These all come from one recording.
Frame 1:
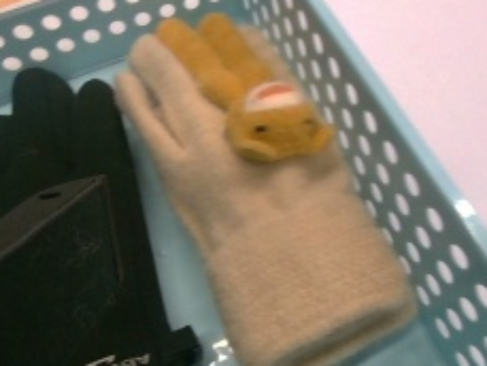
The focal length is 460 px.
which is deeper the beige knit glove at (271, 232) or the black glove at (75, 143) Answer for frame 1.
The black glove is more distant.
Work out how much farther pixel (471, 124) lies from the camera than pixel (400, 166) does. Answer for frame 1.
Pixel (471, 124) is 8.3cm farther back.
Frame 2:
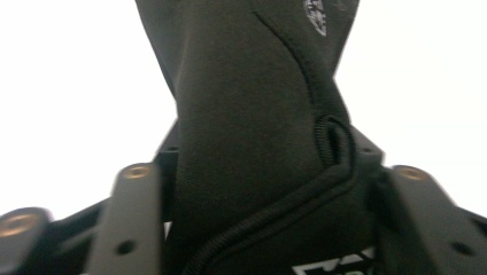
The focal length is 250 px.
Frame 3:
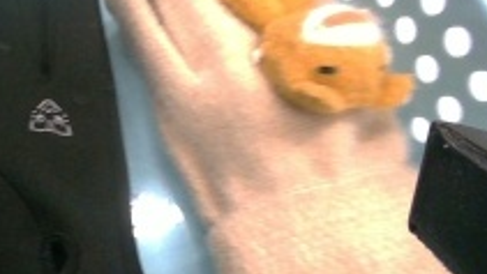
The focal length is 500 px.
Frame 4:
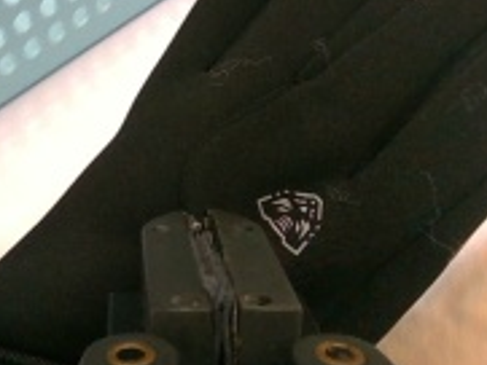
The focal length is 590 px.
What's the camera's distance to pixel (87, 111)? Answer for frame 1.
Looks like 23.9cm.
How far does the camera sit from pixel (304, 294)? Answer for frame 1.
It's 16.9cm away.
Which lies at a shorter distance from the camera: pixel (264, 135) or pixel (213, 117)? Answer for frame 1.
Pixel (264, 135), I think.
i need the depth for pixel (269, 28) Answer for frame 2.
The depth is 7.7cm.
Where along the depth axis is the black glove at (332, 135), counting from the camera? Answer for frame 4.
Its depth is about 13.8cm.
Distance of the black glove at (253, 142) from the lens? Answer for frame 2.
About 7.2cm from the camera.
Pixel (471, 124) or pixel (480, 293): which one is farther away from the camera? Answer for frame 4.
Probably pixel (480, 293).
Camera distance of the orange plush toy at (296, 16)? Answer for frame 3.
Roughly 16.6cm.
